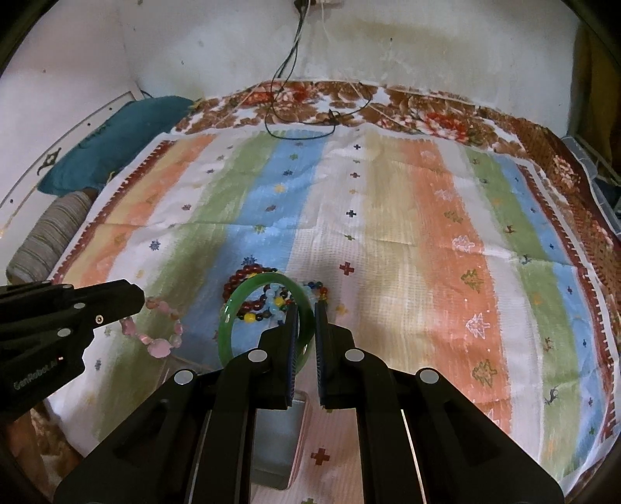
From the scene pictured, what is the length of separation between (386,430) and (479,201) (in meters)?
0.507

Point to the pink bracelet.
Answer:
(159, 341)

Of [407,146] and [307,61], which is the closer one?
[407,146]

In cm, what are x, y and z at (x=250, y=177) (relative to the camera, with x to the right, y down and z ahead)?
(-12.3, -15.9, 46.7)

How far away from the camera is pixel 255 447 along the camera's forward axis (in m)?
0.177

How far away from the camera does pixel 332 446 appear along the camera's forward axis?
176mm

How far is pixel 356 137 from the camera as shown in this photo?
0.546 meters

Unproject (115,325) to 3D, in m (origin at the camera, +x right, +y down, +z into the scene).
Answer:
(-0.294, 0.109, 0.260)

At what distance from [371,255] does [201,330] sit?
0.247 metres

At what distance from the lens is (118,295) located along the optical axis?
0.341ft

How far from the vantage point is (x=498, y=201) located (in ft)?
1.296

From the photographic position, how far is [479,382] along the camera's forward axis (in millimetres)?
197

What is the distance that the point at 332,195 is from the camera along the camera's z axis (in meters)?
0.409

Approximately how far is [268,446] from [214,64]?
116.5 centimetres

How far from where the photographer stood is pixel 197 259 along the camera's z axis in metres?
0.342

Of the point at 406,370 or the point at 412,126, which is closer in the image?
the point at 406,370

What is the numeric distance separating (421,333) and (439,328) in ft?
0.085

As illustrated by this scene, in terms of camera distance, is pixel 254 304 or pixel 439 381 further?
pixel 254 304
